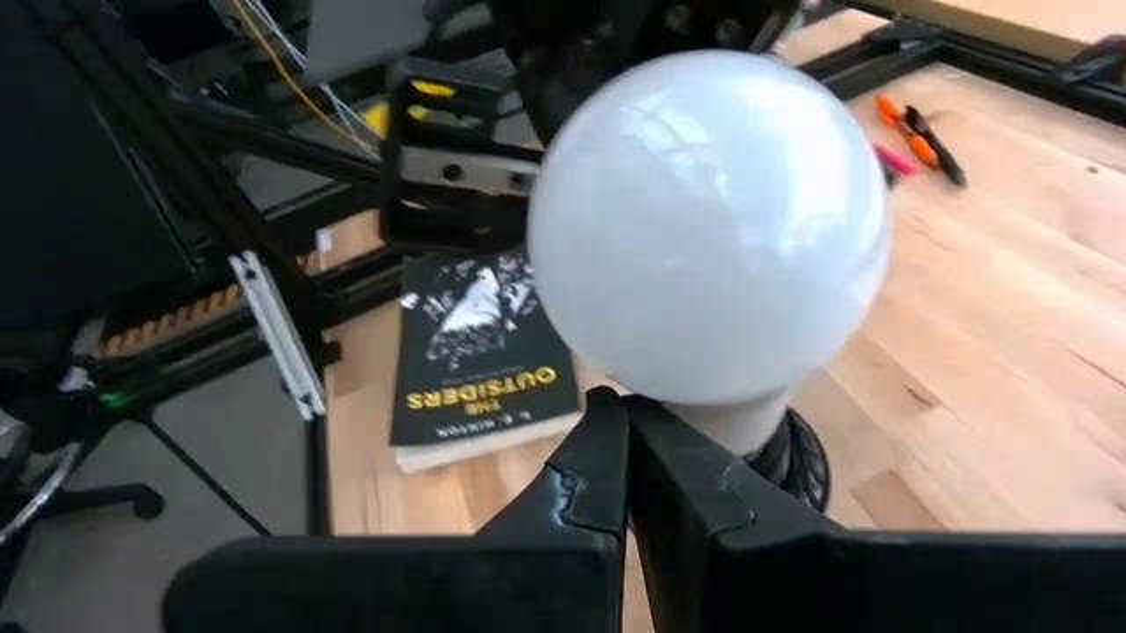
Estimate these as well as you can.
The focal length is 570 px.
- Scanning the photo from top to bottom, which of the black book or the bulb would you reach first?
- The bulb
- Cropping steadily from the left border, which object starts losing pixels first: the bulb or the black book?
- The black book
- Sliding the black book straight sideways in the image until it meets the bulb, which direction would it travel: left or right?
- Right
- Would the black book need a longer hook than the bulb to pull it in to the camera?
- Yes
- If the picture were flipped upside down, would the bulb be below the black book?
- Yes
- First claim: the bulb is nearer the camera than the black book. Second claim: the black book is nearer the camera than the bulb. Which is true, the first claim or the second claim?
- The first claim
